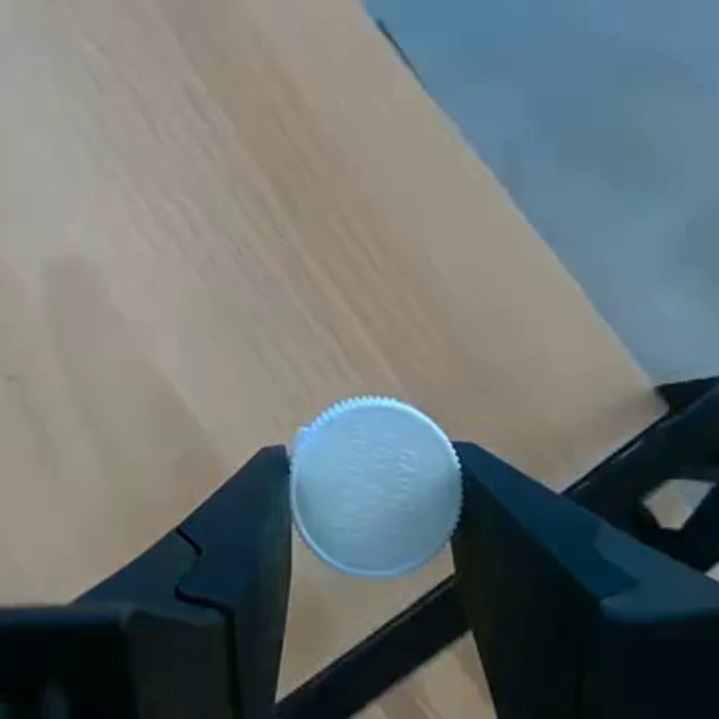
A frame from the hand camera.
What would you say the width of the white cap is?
2.4 centimeters
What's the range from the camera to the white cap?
About 9.2 centimeters from the camera.
